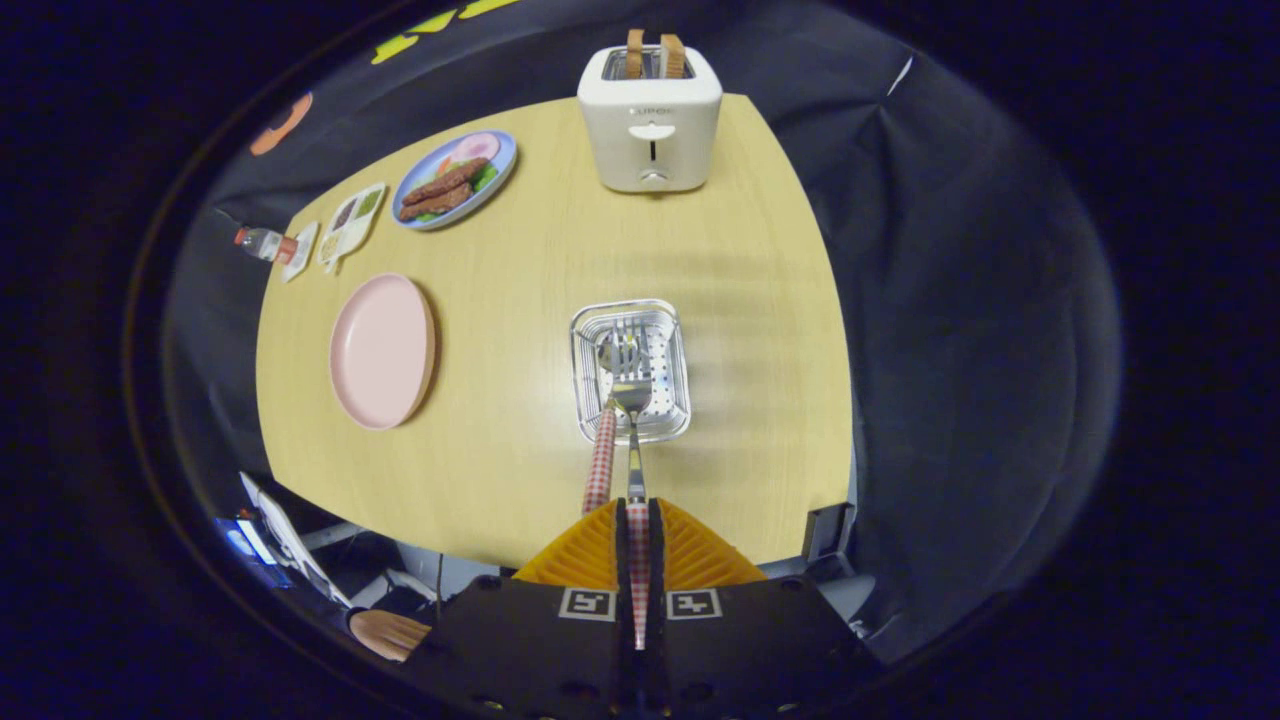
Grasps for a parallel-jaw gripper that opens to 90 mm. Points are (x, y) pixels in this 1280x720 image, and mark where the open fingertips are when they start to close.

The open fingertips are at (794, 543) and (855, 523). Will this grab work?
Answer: Yes

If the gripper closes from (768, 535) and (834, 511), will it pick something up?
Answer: No

